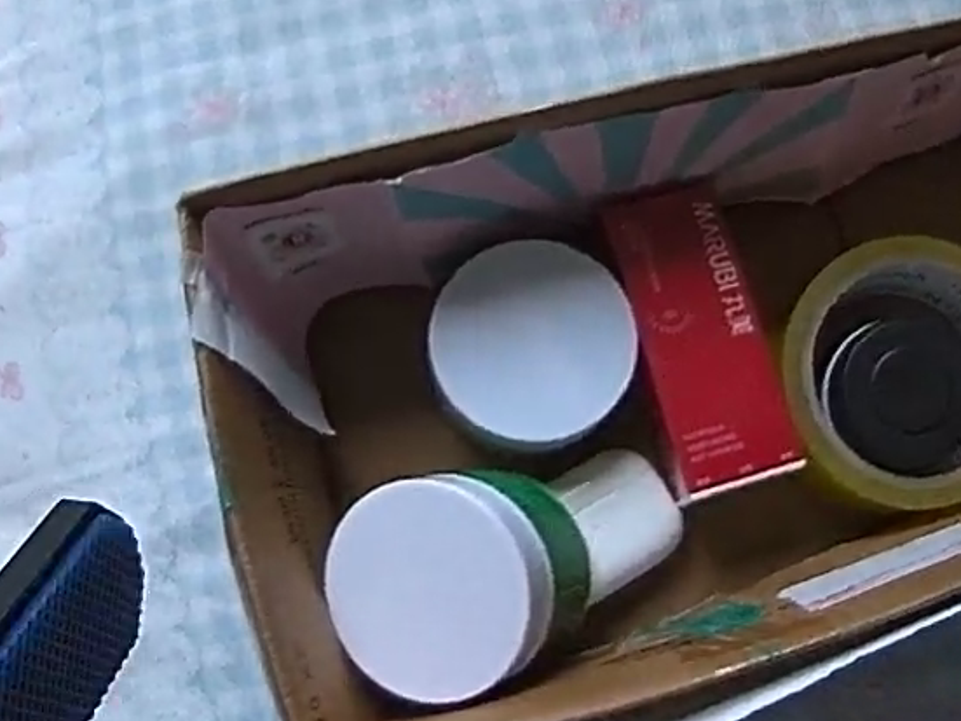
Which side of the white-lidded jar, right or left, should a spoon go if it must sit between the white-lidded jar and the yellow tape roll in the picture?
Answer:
right
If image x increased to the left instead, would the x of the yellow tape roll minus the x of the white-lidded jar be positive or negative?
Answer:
negative
